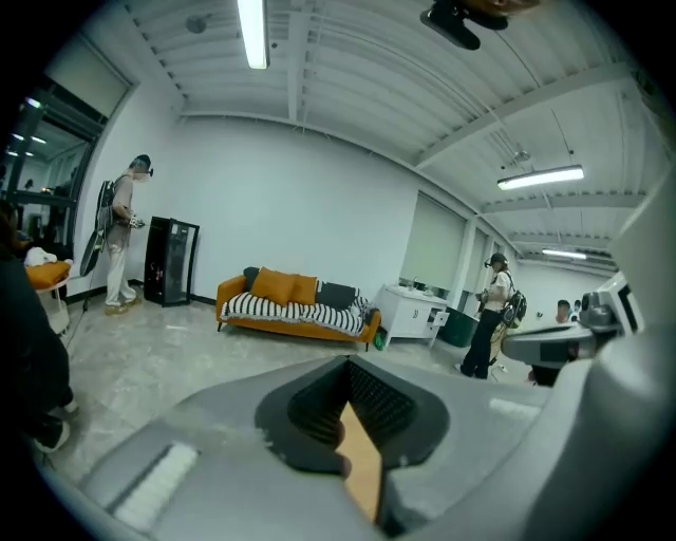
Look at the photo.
For pixel [465, 245] and pixel [257, 273], how much farther from the camera is the first (m)? Answer: ~0.7 m
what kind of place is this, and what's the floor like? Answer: A large indoor room with white walls, an exposed white ceiling and a shiny grey floor.
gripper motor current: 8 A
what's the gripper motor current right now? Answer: 8 A
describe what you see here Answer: A grey gripper with dark textured jaws fills the foreground, with a striped-blanket couch against the far wall, a black glass-fronted cabinet, a white cabinet and several people around the room.
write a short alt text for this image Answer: Fisheye view past a gripper into a white room with people wearing backpacks and head-mounted gear.
Between the sofa seen at [296, 306] and the white cabinet seen at [414, 313], which is at greater depth? Answer: The white cabinet
From the white cabinet seen at [414, 313], how far is the sofa seen at [296, 306] (m)? Answer: ~1.3 m
